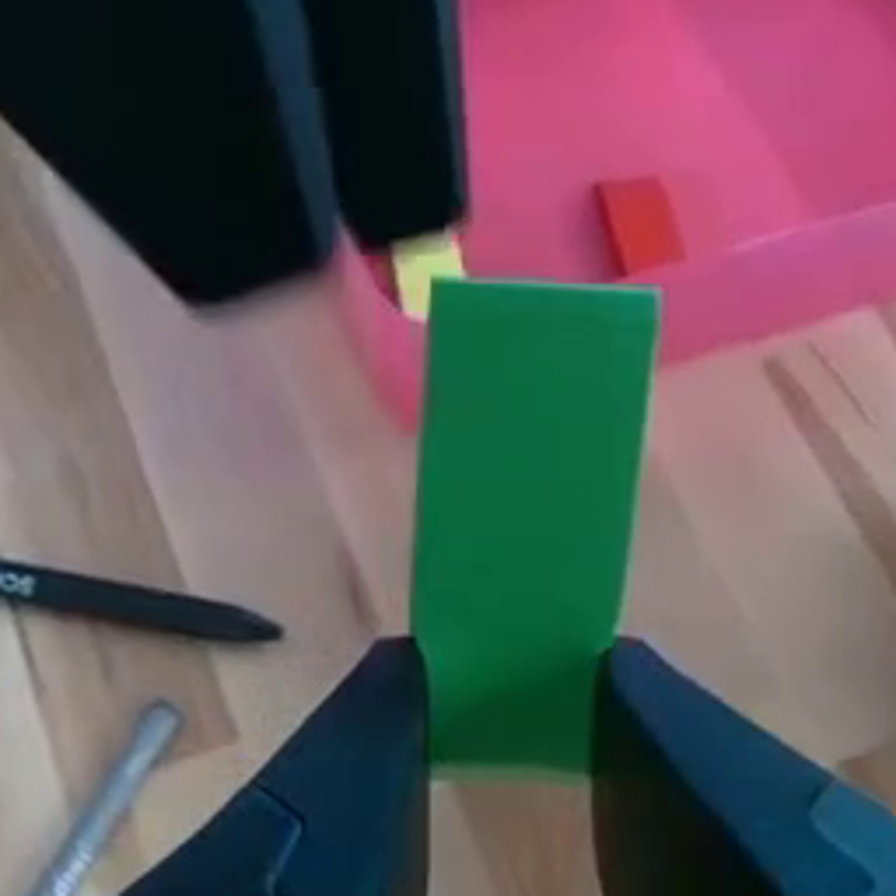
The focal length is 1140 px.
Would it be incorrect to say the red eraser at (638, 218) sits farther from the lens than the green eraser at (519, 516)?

no

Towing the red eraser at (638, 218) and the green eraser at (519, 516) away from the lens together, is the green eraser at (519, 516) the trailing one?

yes

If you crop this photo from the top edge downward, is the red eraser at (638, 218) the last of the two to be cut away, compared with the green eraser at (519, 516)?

no

